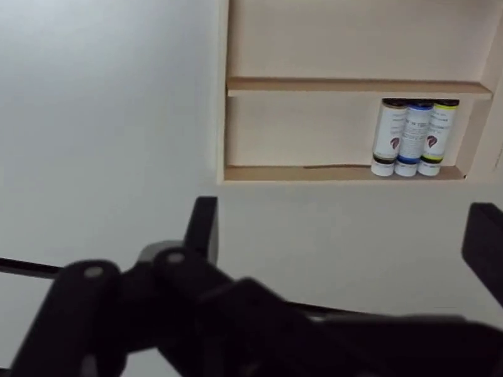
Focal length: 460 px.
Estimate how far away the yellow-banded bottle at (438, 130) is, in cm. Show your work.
Actual size ≈ 7.8 cm
Opposite edges: (426, 175), (447, 99)
Apparent size = √((447 - 426)² + (175 - 99)²) = 79 px
Depth = focal length × actual size / apparent size = 460 × 7.8 / 79 = 45.4 cm
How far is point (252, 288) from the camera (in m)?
0.096
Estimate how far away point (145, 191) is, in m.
0.454
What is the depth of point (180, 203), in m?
0.465
